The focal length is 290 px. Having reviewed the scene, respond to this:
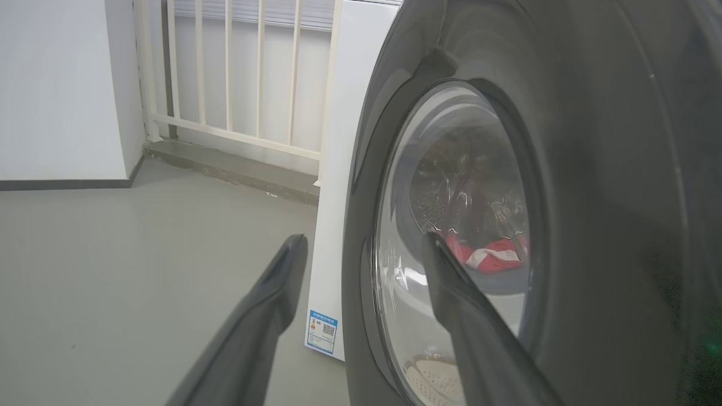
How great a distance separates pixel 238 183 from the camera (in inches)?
61.49

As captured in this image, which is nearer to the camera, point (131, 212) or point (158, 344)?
point (158, 344)

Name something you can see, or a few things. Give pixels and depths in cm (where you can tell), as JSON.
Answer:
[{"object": "white railing", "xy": [260, 70], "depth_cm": 143.6}, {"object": "door", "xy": [579, 194]}, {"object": "clothes", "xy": [486, 255]}]

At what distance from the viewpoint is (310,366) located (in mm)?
670

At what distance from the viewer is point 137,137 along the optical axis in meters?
1.540

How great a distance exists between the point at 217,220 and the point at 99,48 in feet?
2.929

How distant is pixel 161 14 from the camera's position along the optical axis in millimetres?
1459

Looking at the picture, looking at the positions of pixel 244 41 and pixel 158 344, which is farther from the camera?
pixel 244 41

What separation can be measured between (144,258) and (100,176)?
2.460ft

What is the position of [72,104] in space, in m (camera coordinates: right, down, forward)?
(-1.269, -0.434, 1.248)

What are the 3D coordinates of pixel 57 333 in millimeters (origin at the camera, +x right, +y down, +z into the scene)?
(-711, 305, 637)

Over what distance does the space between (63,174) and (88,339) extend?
43.76 inches

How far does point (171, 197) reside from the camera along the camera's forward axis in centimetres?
136.5

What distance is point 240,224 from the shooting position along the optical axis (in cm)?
121.4

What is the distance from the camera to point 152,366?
1.982ft

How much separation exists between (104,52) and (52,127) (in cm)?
41.2

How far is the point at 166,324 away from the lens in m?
0.713

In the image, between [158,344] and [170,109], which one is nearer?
[158,344]
